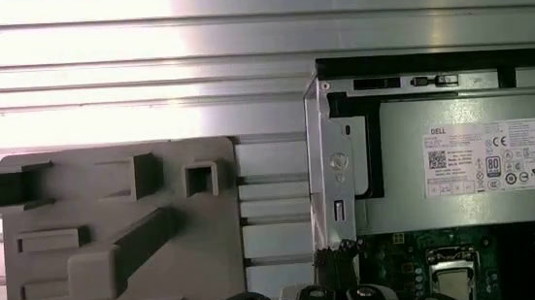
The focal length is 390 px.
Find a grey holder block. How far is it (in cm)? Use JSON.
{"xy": [146, 166], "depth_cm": 34.8}
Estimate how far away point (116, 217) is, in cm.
35.9
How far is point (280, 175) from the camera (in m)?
0.38
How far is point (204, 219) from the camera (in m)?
0.36
